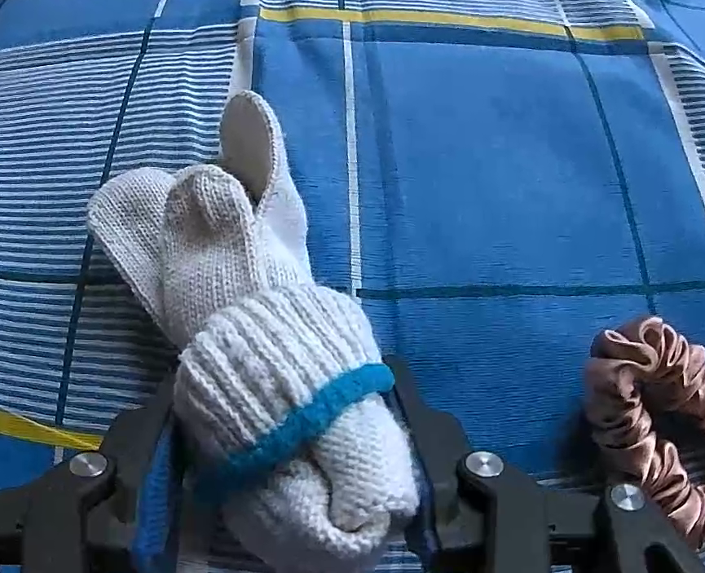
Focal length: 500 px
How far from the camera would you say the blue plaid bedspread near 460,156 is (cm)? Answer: 15.0
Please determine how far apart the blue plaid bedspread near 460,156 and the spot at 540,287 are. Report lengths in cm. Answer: 4.7
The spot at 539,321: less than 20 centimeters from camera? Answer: yep
